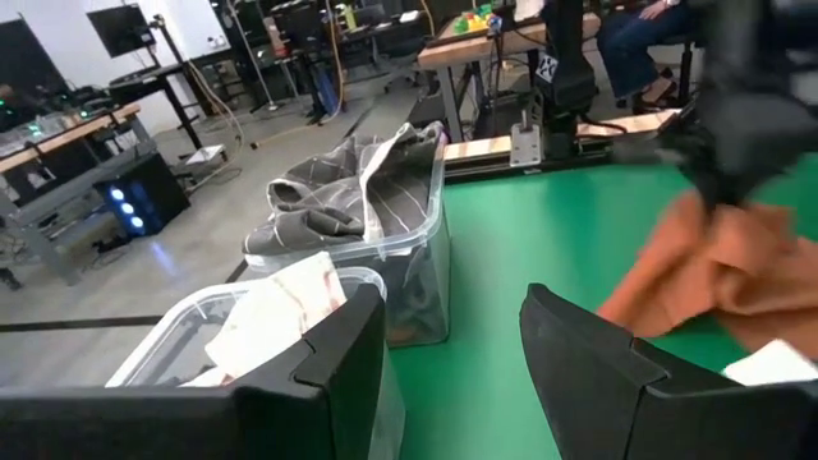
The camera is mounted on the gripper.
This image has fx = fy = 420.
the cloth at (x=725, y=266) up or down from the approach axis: down
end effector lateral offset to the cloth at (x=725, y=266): 0.263 m right
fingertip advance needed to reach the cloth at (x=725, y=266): 0.233 m
